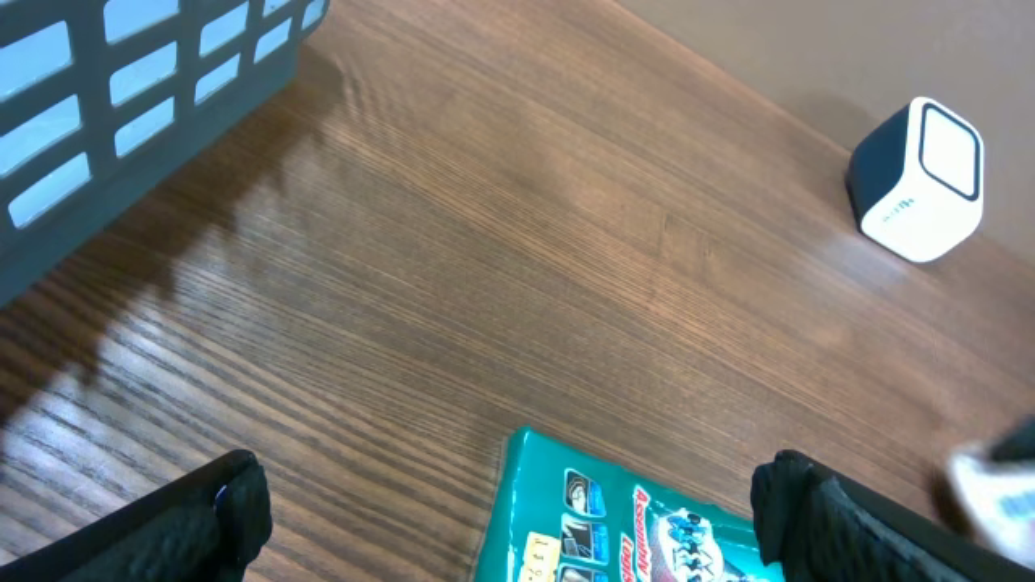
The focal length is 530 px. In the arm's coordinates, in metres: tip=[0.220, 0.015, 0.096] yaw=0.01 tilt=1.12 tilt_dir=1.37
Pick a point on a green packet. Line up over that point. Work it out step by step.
Green packet: pixel (591, 524)
Where the gripper would land: (384, 563)
Offset right in the picture ≈ 0.070 m
Offset up in the picture ≈ 0.015 m
Picture right, in the arm's axes = (cos(yaw), sin(yaw)) = (cos(0.01), sin(0.01)) = (1.000, 0.010)
Picture up, in the arm's axes = (-sin(yaw), cos(yaw)) = (-0.010, 1.000)
Move = offset right × picture right + offset up × picture up = 0.070 × (1.000, 0.010) + 0.015 × (-0.010, 1.000) = (0.070, 0.016) m
Target = tip + move = (0.220, 0.015) + (0.070, 0.016) = (0.290, 0.031) m
Length of the move = √(0.070² + 0.016²) = 0.072 m
Lined up already (within 0.02 m)? 0.072 ≥ 0.02, so no
